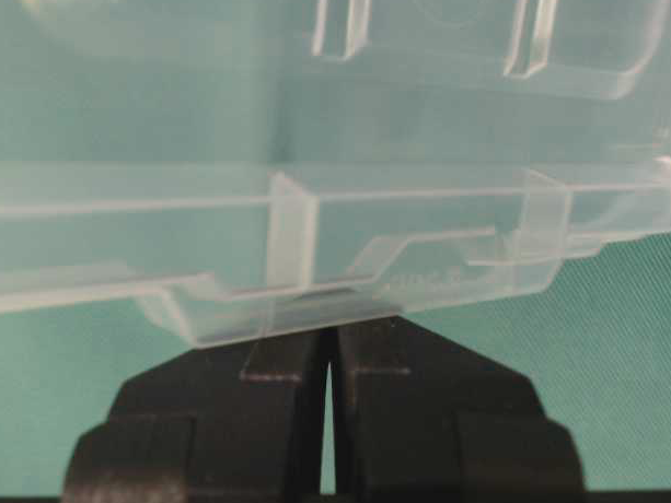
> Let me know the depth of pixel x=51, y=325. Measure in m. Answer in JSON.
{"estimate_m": 0.209}
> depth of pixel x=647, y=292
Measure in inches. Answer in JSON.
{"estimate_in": 9.3}
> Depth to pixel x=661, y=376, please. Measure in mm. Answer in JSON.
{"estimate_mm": 246}
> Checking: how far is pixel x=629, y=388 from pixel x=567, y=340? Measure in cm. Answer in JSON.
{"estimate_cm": 3.1}
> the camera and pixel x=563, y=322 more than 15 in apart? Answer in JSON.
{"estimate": false}
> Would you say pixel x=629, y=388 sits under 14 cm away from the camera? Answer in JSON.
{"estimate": false}
